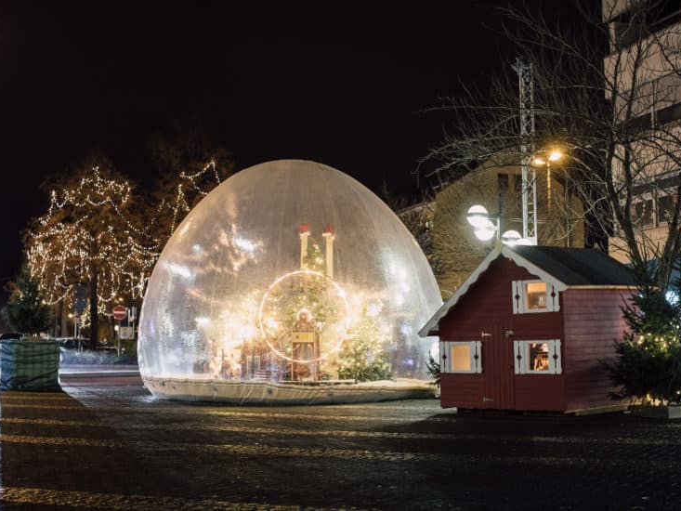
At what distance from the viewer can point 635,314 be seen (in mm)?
16733

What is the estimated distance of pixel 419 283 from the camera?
22791 millimetres

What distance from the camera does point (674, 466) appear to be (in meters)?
9.57

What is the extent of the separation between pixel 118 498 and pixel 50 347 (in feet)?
61.7

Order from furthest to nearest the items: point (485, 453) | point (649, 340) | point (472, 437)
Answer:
point (649, 340) → point (472, 437) → point (485, 453)

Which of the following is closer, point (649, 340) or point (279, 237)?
point (649, 340)

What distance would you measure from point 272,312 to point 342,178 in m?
4.67

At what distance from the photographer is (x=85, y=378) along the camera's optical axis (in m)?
32.7

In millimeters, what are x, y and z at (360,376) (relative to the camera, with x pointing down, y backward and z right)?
(2844, -20827, 458)

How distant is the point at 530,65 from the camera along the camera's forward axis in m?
18.4

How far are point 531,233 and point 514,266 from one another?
41.1 feet

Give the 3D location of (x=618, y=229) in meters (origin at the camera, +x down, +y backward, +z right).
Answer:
(-0.67, -23.41, 7.33)

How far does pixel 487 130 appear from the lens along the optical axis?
19318 millimetres

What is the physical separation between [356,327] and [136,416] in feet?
20.5

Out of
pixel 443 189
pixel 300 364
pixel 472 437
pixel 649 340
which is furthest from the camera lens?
pixel 443 189

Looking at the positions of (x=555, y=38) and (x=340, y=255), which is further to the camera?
(x=340, y=255)

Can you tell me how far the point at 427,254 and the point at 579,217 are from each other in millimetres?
26145

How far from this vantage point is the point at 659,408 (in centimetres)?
1581

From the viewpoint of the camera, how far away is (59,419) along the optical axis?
1616 cm

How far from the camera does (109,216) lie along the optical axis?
43.5m

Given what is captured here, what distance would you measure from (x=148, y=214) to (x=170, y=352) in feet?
73.2

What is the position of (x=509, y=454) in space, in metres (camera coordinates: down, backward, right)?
(2.40, -10.67, 2.03)
